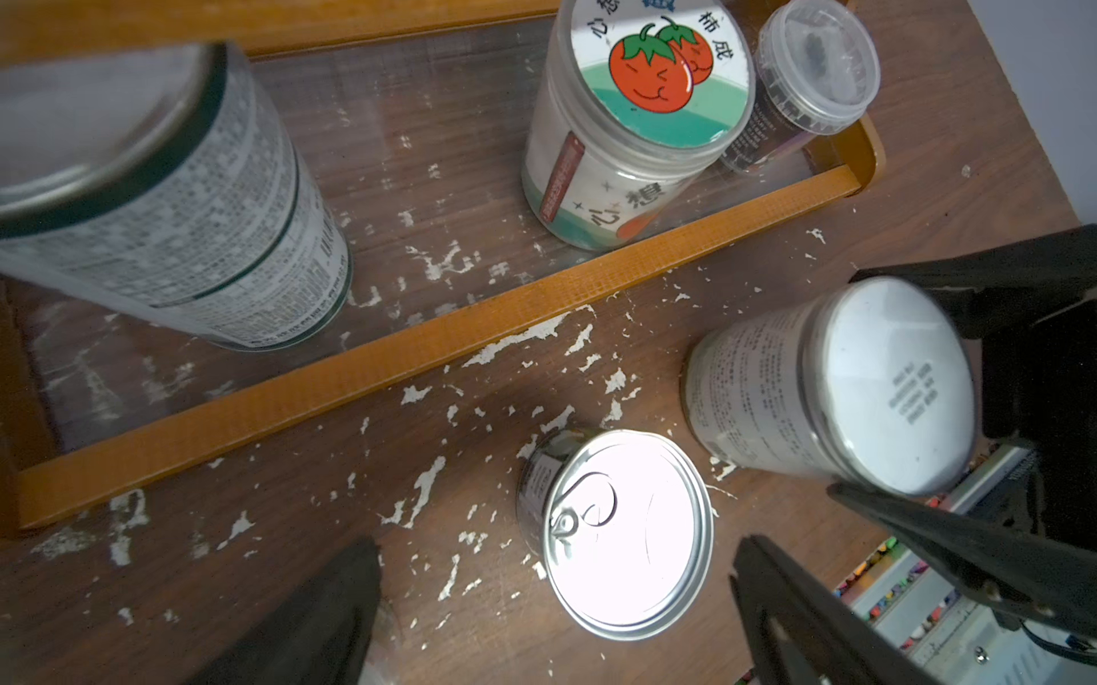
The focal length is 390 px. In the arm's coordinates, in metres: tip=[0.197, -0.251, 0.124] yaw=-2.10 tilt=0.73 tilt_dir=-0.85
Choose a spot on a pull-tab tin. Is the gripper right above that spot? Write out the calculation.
Pull-tab tin: at (618, 535)
Going straight down, the gripper lands at: (494, 487)
Offset right in the picture ≈ 0.042 m
Offset up in the picture ≈ -0.011 m
Picture right, in the arm's axes = (cos(yaw), sin(yaw)) = (cos(-2.10), sin(-2.10)) = (-0.505, -0.863)
Picture up, in the arm's axes = (-sin(yaw), cos(yaw)) = (0.863, -0.505)
Move = offset right × picture right + offset up × picture up = 0.042 × (-0.505, -0.863) + (-0.011) × (0.863, -0.505) = (-0.031, -0.031) m
Goal = tip + move = (0.197, -0.251) + (-0.031, -0.031) = (0.166, -0.282) m
Length of the move = √((-0.031)² + (-0.031)²) = 0.044 m
Lined up (within 0.02 m)? 0.044 ≥ 0.02, so no
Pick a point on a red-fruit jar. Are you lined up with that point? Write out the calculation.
Red-fruit jar: at (658, 78)
Going straight down, the gripper lands at: (494, 487)
Offset right in the picture ≈ 0.042 m
Offset up in the picture ≈ 0.148 m
Picture right, in the arm's axes = (cos(yaw), sin(yaw)) = (cos(-2.10), sin(-2.10)) = (-0.505, -0.863)
Picture up, in the arm's axes = (-sin(yaw), cos(yaw)) = (0.863, -0.505)
Move = offset right × picture right + offset up × picture up = 0.042 × (-0.505, -0.863) + 0.148 × (0.863, -0.505) = (0.107, -0.111) m
Goal = tip + move = (0.197, -0.251) + (0.107, -0.111) = (0.304, -0.362) m
Length of the move = √(0.107² + (-0.111)²) = 0.154 m
Lined up (within 0.02 m)? 0.154 ≥ 0.02, so no
